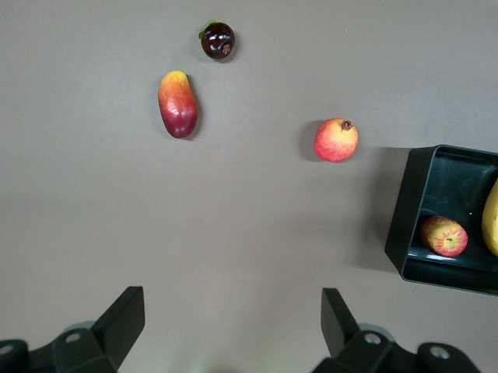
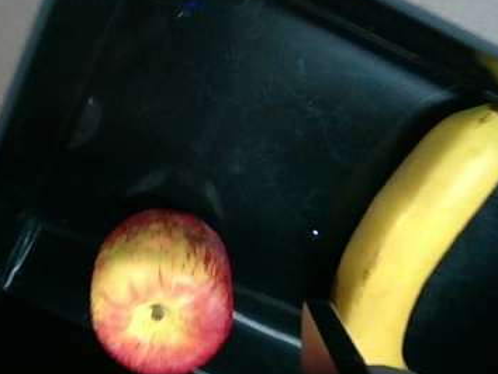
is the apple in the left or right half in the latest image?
left
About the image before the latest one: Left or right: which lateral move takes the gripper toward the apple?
right
